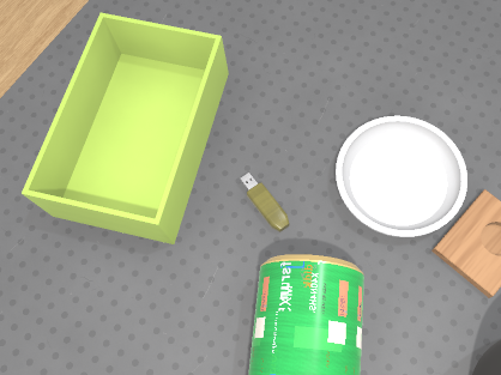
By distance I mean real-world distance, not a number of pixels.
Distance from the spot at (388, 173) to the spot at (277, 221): 9.2 centimetres
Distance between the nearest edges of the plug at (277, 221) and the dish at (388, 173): 4.0 centimetres
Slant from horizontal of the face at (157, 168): 0°
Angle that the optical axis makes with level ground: 68°
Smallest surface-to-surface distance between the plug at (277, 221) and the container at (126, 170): 3.5 centimetres
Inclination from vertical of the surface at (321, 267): 81°
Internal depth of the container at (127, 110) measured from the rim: 4.4 centimetres
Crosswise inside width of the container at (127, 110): 8.7 centimetres
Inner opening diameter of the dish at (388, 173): 8.5 centimetres
